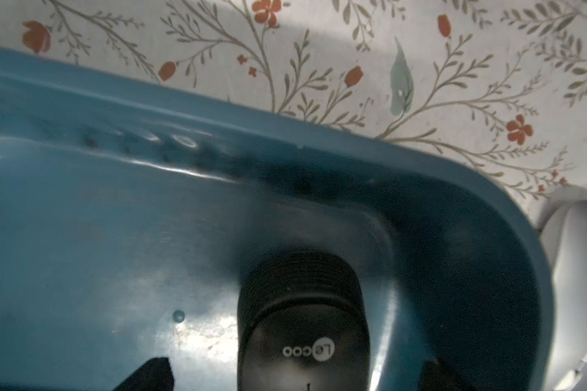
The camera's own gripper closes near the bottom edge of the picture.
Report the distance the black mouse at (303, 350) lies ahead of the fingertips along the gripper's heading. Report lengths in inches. 0.4 in.
